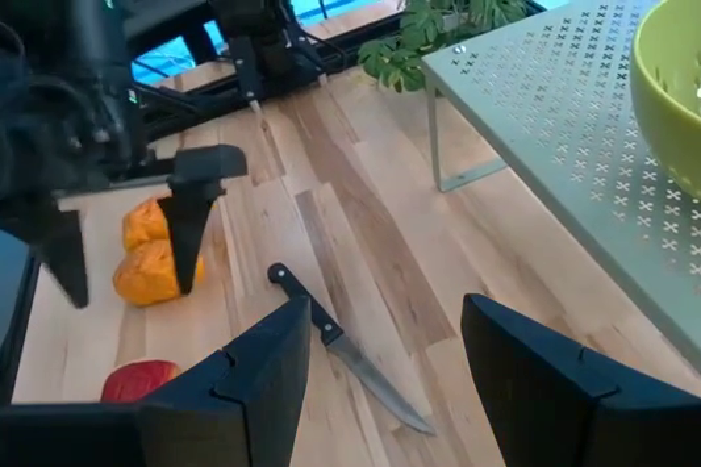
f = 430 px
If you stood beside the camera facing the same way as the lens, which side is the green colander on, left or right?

Right.

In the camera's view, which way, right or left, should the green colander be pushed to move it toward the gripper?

Left.

